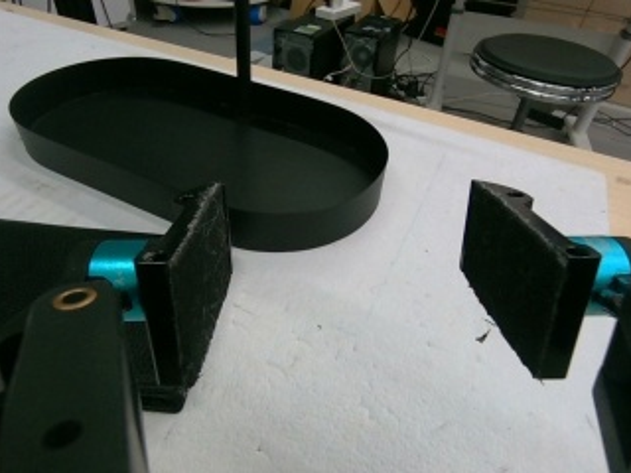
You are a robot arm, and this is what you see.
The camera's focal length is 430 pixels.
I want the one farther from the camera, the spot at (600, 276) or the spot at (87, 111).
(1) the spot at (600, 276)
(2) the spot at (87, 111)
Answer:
2
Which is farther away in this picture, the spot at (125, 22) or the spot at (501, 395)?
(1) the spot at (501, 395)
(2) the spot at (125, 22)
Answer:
2
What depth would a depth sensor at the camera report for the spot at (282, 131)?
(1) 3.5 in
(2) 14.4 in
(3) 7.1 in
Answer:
2
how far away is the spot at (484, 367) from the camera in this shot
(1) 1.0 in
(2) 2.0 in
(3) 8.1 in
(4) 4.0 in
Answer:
3
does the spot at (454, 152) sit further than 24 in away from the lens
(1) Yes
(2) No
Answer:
2
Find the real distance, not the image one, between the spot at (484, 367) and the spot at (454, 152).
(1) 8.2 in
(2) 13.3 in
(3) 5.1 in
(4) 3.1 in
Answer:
1
